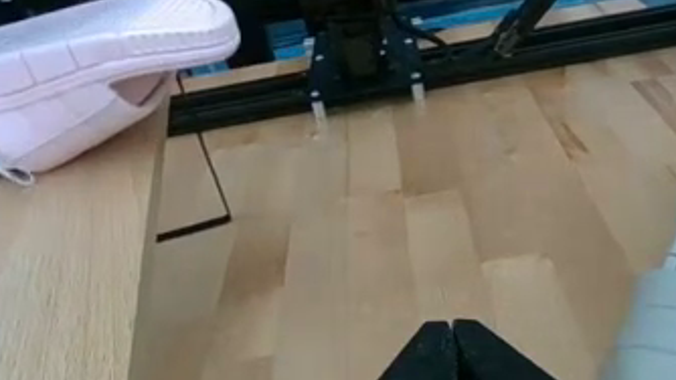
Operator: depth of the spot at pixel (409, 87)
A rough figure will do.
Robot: 69 centimeters from the camera.
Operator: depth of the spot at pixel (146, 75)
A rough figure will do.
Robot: 36 centimeters from the camera.
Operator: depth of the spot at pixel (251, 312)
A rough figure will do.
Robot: 46 centimeters from the camera.
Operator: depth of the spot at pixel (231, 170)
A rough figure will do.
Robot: 65 centimeters from the camera.
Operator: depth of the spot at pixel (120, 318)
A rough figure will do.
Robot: 24 centimeters from the camera.
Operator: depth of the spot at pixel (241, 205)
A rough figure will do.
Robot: 59 centimeters from the camera.
